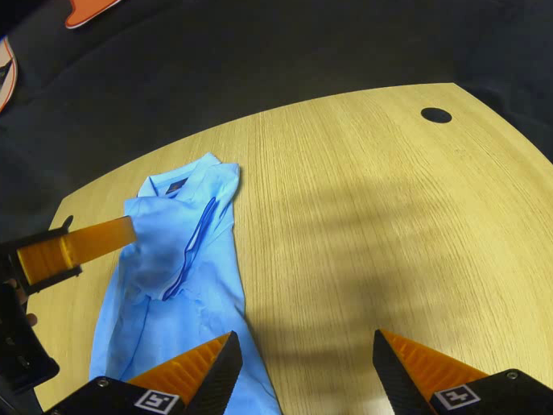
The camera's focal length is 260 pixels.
Q1. Which one is farther, camera-wise: the light blue shirt at column 186, row 285 or the light wood-grain table at column 427, row 238?
A1. the light blue shirt

Q2. From where the camera stands, is the spot at column 176, row 254 or the spot at column 94, row 125 closer?
A2. the spot at column 176, row 254

Q3. Pick the farther one: the spot at column 272, row 277 or the spot at column 194, row 360.
A3. the spot at column 272, row 277

Q4. Does the spot at column 100, row 172 appear closer to the camera than the spot at column 227, row 367 in this picture?
A4. nope

